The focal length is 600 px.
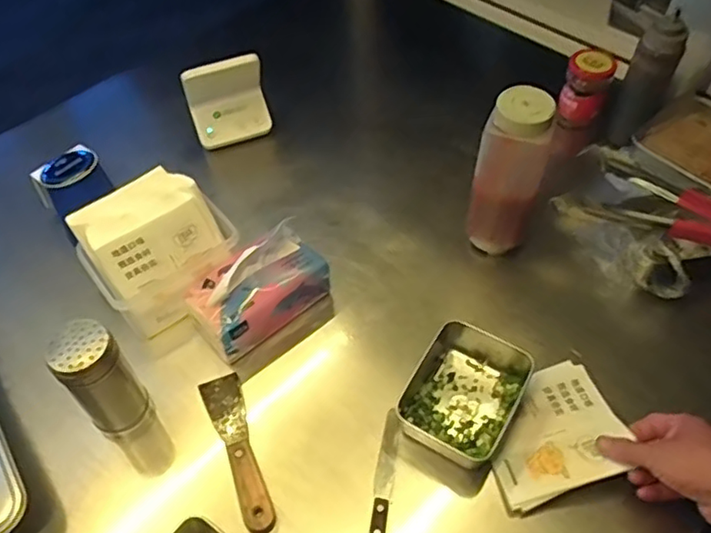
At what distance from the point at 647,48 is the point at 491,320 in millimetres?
419

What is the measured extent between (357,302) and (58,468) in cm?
39.2

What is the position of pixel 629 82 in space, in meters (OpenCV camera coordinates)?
(0.377, -0.254, 0.847)

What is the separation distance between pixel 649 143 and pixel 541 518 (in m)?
0.57

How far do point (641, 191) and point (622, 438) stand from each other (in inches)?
13.88

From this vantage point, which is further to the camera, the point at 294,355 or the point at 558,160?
the point at 558,160

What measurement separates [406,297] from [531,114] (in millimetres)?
270

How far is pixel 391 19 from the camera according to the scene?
4.424 ft

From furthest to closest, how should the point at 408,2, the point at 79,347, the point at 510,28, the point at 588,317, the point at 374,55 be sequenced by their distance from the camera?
1. the point at 374,55
2. the point at 408,2
3. the point at 510,28
4. the point at 588,317
5. the point at 79,347

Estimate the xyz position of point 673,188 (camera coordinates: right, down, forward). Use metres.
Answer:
(0.401, -0.098, 0.779)

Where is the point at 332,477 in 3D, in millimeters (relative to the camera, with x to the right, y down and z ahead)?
(-26, 237, 674)

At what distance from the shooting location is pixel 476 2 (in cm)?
118.0

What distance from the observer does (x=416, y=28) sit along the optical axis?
1.32m

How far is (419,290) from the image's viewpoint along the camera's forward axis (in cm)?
77.5

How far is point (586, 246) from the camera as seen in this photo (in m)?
0.80

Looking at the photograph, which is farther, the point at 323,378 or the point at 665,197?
the point at 665,197

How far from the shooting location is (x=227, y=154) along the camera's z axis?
938 mm

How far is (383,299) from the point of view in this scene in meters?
0.76

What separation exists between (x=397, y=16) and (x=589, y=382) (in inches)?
38.12

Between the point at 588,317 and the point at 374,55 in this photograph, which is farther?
the point at 374,55

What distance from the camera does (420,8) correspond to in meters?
1.29

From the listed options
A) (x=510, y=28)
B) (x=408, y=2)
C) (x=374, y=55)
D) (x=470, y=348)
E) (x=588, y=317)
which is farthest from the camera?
(x=374, y=55)

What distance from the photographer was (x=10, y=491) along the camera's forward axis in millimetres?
564
